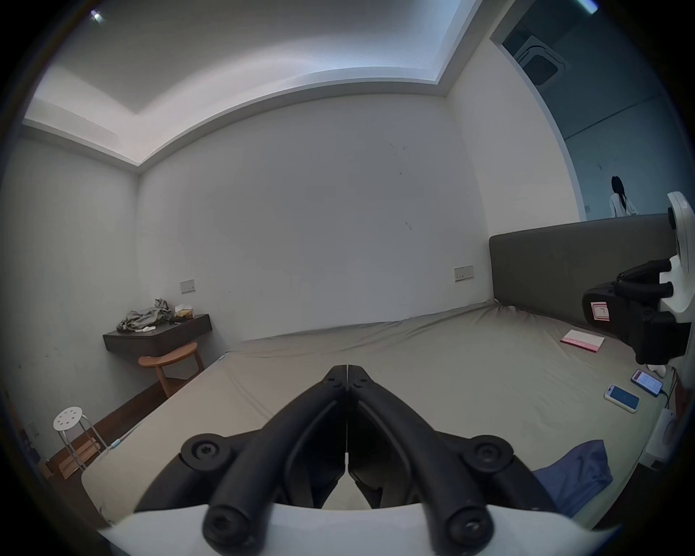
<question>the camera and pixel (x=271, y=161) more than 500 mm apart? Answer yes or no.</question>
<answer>yes</answer>
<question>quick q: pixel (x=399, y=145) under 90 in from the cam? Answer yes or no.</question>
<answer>yes</answer>
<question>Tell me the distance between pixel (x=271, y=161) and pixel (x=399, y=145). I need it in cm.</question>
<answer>96.5 cm</answer>
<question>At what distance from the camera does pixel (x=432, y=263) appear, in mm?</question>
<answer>1373 mm</answer>
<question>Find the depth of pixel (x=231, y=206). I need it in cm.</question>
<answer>134.3 cm</answer>
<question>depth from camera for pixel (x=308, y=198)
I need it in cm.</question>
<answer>134.4 cm</answer>
